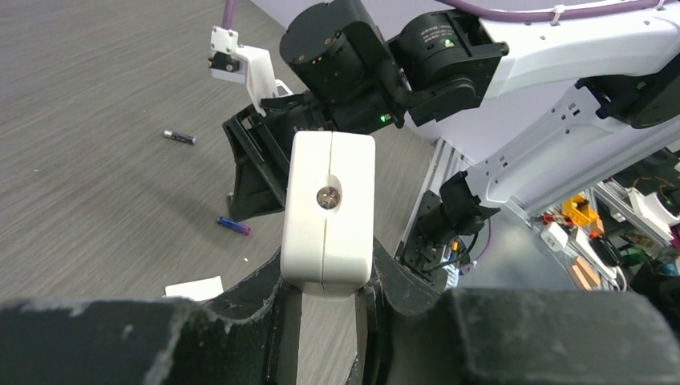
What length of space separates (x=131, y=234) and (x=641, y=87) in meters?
0.567

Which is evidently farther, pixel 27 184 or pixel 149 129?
pixel 149 129

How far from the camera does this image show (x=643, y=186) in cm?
127.0

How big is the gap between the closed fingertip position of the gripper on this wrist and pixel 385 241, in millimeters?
450

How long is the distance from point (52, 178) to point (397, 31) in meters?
0.660

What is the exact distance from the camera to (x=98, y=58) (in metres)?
0.502

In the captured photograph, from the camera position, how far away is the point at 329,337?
17.71 inches

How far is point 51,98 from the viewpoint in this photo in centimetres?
43.7

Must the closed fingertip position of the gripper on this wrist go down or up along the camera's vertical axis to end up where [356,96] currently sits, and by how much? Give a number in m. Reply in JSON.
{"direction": "up", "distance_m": 0.100}

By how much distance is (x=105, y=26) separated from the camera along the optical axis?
54.1 cm

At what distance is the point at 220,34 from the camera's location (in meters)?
0.301

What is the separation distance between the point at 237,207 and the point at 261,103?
0.377ft

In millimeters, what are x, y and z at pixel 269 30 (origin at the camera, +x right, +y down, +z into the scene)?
(-156, -356, 756)

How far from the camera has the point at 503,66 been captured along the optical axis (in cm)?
28.0

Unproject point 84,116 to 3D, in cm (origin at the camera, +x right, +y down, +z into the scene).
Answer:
(-33.3, -10.0, 44.6)

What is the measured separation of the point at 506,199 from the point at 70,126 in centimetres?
59.7

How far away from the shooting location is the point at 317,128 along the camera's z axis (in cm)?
31.6

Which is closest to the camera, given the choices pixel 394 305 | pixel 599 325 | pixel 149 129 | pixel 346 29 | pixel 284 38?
pixel 599 325

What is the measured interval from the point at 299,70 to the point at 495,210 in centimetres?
40.9

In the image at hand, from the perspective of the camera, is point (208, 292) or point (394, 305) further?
point (208, 292)

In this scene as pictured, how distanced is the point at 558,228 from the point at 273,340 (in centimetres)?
97.3

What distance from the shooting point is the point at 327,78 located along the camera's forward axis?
0.260 meters

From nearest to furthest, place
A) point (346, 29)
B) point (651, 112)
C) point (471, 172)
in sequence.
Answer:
point (346, 29) → point (651, 112) → point (471, 172)

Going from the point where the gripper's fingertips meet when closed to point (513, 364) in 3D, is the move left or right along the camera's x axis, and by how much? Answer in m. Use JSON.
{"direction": "right", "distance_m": 0.019}

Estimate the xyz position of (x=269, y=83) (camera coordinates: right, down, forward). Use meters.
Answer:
(-0.070, -0.108, 0.339)

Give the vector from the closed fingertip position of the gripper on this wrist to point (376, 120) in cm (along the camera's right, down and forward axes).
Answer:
(3.5, -8.2, 15.5)

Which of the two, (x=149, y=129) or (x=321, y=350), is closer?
(x=321, y=350)
